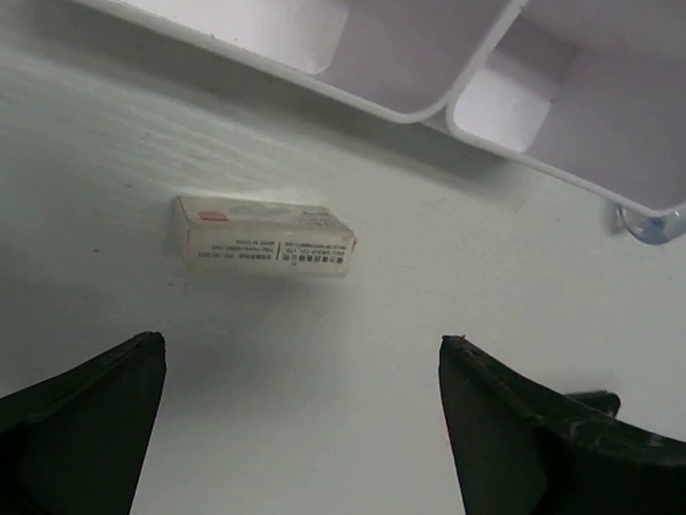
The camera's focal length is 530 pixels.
The range from the camera to the surface at column 328, row 99 is 18 cm.
The range from the camera to the surface at column 121, row 512 is 11 cm.
The range from the camera to the small boxed eraser near column 264, row 238 is 17 cm.
The range from the camera to the surface at column 387, row 125 is 20 cm.
The range from the camera to the surface at column 42, row 166 is 16 cm.
The range from the camera to the surface at column 456, row 413 is 13 cm.
